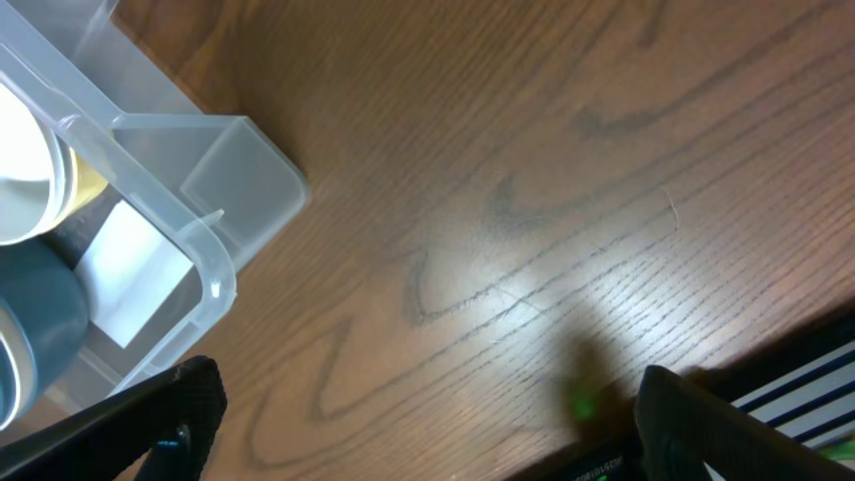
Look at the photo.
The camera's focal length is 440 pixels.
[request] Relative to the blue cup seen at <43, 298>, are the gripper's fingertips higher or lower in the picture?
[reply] lower
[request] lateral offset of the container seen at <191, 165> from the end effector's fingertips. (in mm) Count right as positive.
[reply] -161
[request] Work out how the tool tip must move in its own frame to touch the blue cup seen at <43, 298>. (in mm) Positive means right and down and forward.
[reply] (-265, 90, 180)
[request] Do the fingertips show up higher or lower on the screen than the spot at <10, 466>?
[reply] higher
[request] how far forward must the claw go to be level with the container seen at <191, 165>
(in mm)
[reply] 218
